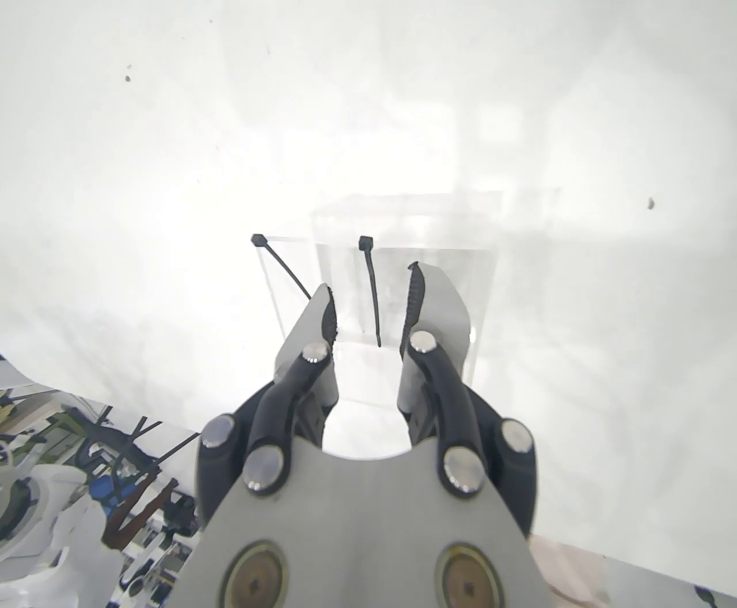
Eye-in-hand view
Question: From where the camera is, is the point at [539, 371] the more distant one compared to the point at [334, 470]?
Answer: yes

Question: Tell me: the white tabletop at [173, 144] or the point at [574, 544], which is nearer the camera?
Answer: the white tabletop at [173, 144]

Question: Distance from camera: which is greater, the point at [374, 221] or the point at [490, 158]?
Answer: the point at [374, 221]

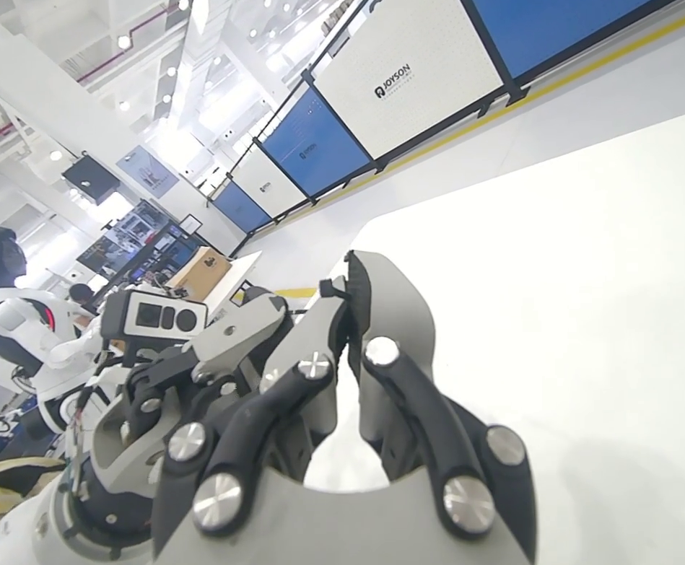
Question: From where the camera is, is the point at [530, 335] the more distant one compared to the point at [100, 475]?
Answer: yes

Question: Tell me: the point at [220, 283] or the point at [452, 245], which is nearer the camera?
Answer: the point at [452, 245]

Question: Distance from camera: which is greater, the point at [325, 147] or the point at [398, 187]?
Answer: the point at [325, 147]

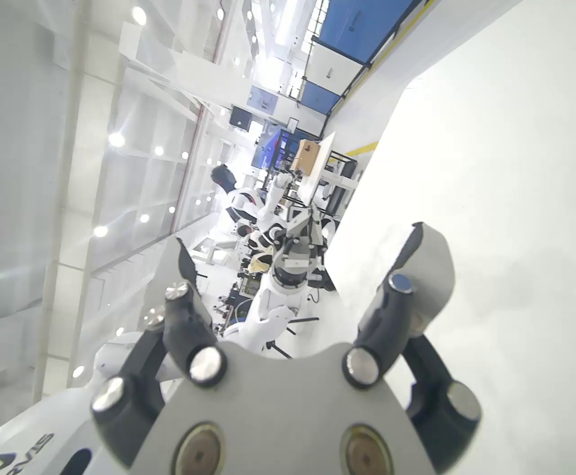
Question: From where the camera is, is the white table at [495, 180] the more distant one compared to the point at [384, 118]?
Answer: no

Question: Tell me: the point at [333, 121] or the point at [284, 316], which is nearer the camera?
Answer: the point at [284, 316]

Question: Distance from camera: which is greater, the point at [418, 217] or the point at [361, 55]?
Answer: the point at [361, 55]

